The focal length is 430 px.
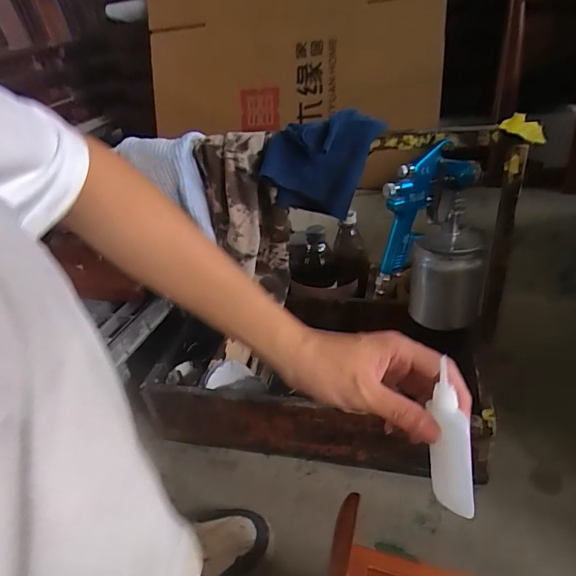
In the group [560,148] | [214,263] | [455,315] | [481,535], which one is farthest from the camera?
[560,148]

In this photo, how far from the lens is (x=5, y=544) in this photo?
192 millimetres

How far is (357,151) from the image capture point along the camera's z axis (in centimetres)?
46.8

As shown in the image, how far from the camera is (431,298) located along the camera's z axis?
0.588 metres

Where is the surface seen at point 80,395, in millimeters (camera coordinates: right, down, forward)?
(-99, 51, 206)

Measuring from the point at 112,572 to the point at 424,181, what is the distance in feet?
1.474

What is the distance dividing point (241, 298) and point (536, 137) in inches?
14.37

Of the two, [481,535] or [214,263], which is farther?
[481,535]

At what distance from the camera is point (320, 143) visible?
0.493 m

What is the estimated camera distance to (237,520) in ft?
1.685

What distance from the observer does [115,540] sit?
260 millimetres

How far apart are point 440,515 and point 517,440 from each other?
157mm

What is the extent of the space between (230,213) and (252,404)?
257 mm

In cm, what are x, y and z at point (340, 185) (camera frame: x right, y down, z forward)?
(6.2, -12.1, 50.9)

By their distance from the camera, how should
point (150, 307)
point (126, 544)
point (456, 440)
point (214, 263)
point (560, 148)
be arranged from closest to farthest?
point (126, 544)
point (456, 440)
point (214, 263)
point (150, 307)
point (560, 148)

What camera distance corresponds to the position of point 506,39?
105.7cm

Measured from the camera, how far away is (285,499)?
584mm

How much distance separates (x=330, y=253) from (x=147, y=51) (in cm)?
129.3

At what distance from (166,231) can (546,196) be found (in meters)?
1.091

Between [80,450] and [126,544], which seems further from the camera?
[126,544]

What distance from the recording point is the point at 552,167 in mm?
1173

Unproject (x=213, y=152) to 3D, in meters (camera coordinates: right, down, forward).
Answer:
(-0.098, -0.177, 0.560)
